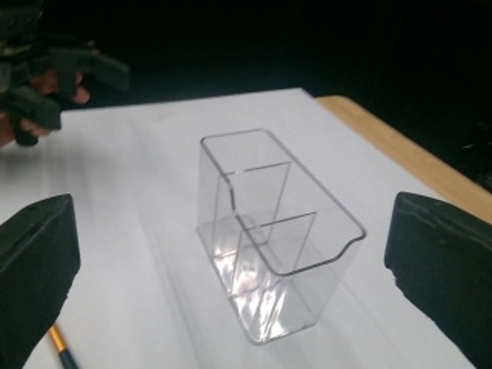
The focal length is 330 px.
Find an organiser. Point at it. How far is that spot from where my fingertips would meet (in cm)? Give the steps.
Where the fingertips would meet: pixel (228, 210), depth ≈ 11.2 cm
Organiser: pixel (277, 239), depth ≈ 23.7 cm
Forward = object depth - fingertip depth = 23.7 - 11.2 = 12.5 cm
Right of the fingertips ≈ 4.5 cm
Down from the fingertips ≈ 3.0 cm
Straight-line distance = √(forward² + right² + down²) = √(12.5² + 4.5² + 3.0²) = 13.6 cm
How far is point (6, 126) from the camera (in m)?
0.358
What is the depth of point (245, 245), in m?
0.216
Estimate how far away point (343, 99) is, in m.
0.623
